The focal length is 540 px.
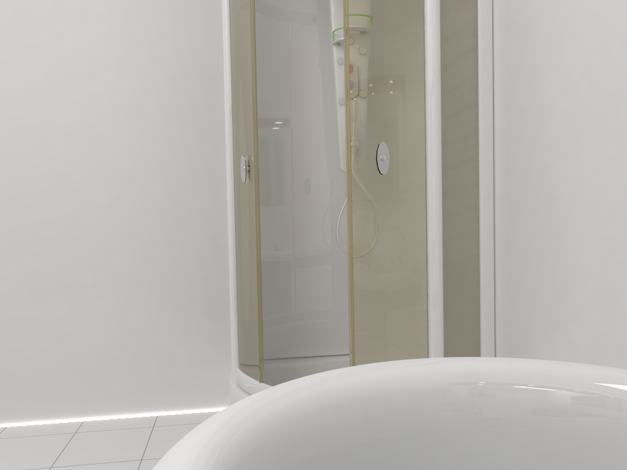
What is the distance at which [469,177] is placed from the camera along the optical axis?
1.84 metres

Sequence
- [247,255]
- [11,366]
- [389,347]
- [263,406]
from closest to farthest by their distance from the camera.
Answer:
[263,406], [389,347], [247,255], [11,366]

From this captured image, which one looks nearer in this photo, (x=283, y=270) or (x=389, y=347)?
(x=389, y=347)

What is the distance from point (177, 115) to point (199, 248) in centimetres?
63

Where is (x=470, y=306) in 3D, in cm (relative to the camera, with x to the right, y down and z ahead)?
(54, 24, 186)

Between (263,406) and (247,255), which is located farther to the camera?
(247,255)

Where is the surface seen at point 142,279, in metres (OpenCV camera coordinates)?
(-0.80, 0.21, 2.55)

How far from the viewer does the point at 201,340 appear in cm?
260

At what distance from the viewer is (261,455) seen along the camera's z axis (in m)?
0.77

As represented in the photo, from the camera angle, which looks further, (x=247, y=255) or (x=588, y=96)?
(x=247, y=255)

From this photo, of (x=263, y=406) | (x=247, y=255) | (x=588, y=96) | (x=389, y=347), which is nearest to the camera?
(x=263, y=406)

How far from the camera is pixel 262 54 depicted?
2.57 meters

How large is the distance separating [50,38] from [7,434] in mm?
1774

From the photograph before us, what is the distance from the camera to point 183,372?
2.60m

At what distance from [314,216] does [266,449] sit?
190 cm

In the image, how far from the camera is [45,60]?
2455mm

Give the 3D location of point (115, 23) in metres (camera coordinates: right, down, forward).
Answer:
(-0.91, -0.97, 2.49)

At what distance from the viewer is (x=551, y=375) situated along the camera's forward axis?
3.27 feet

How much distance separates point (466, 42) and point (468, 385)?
4.10 feet

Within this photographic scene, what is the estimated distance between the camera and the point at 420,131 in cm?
179

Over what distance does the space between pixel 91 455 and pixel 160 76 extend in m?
1.67

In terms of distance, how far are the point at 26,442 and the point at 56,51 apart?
5.63 ft

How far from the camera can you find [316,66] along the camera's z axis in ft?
8.58
